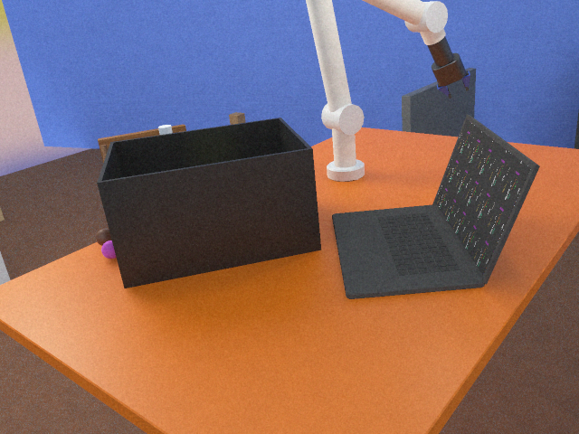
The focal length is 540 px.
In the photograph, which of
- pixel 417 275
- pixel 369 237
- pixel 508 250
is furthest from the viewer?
pixel 369 237

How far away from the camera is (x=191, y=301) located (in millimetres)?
983

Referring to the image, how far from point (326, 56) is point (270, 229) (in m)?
0.530

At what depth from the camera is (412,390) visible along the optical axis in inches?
28.18

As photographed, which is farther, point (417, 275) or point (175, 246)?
point (175, 246)

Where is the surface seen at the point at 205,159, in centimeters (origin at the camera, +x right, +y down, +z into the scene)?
(-20.1, -13.8, 129.2)

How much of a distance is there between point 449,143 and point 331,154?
38.0cm

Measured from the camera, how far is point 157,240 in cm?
103.1

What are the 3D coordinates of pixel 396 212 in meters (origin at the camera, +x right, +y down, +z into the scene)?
(0.247, -0.011, 1.228)

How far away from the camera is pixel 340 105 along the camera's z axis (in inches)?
55.51

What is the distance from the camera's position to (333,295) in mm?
953

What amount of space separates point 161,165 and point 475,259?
2.424 feet

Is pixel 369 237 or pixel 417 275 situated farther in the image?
pixel 369 237

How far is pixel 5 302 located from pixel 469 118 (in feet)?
3.321

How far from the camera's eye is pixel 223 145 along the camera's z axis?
4.229 ft

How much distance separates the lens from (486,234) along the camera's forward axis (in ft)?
3.100

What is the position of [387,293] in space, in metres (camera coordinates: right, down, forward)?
(0.171, 0.133, 0.928)

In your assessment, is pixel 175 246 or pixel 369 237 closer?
pixel 175 246

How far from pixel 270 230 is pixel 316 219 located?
0.095 m

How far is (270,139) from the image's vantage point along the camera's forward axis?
1.309 metres

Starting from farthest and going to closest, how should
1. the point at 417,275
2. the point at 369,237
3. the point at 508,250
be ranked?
the point at 369,237
the point at 508,250
the point at 417,275

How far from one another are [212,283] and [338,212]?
1.299 feet

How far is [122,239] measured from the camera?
101.5 centimetres
